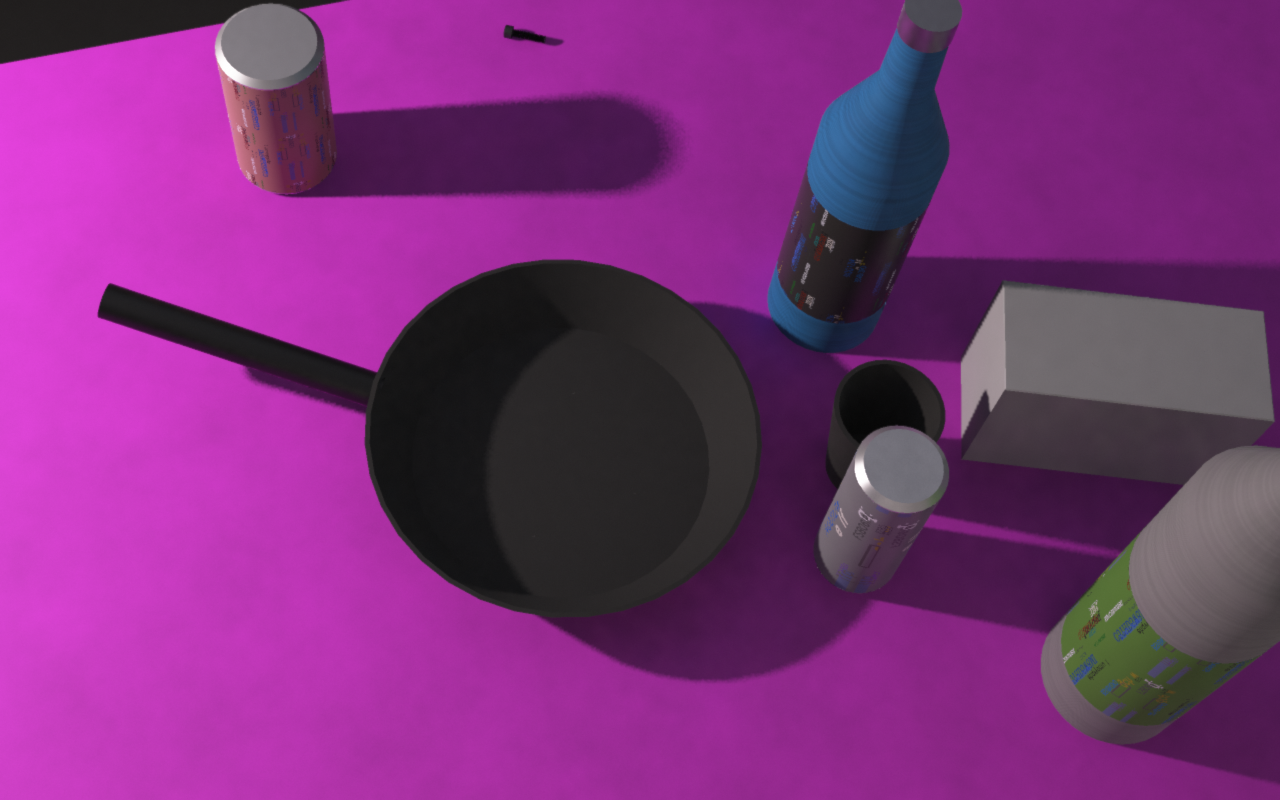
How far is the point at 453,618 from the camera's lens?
1.01 metres

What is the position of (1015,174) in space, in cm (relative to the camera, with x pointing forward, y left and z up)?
(119.9, -26.5, 15.9)

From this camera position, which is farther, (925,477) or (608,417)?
(608,417)

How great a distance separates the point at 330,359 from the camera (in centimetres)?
103.1

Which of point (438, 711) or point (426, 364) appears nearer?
point (438, 711)

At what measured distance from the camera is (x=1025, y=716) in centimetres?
101.9

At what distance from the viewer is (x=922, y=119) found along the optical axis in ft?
3.04

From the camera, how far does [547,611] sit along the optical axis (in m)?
0.97

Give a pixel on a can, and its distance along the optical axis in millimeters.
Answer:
[277,97], 1039 millimeters

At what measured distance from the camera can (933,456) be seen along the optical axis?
0.94 metres

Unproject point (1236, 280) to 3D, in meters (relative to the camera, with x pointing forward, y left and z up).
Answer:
(1.176, -0.412, 0.083)

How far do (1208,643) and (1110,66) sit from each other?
540 millimetres

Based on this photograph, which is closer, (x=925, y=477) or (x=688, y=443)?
(x=925, y=477)

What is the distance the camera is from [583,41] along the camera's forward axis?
1217 mm

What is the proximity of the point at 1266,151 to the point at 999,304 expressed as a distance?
0.32 m

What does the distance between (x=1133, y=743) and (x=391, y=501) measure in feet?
1.53

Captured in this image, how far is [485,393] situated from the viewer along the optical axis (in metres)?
1.08

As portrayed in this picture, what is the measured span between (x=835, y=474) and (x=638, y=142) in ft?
0.93
